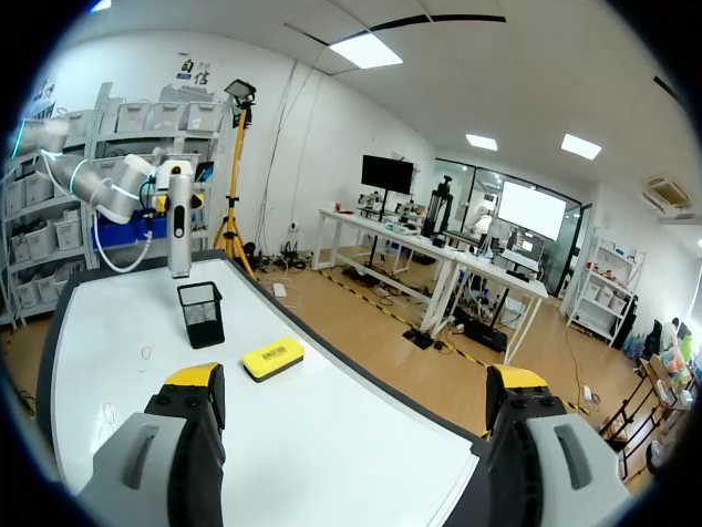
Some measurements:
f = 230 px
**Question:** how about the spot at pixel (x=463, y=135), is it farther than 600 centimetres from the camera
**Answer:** No

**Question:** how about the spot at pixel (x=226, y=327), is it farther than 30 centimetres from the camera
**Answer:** Yes

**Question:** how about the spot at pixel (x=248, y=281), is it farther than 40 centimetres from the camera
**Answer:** Yes

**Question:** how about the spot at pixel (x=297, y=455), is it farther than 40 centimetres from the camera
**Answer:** No

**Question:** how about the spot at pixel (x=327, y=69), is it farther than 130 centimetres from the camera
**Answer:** Yes

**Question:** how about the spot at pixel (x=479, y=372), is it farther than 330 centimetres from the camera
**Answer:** No

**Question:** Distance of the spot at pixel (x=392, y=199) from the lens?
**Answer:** 390 centimetres

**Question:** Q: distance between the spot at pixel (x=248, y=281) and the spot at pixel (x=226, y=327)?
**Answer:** 22 centimetres

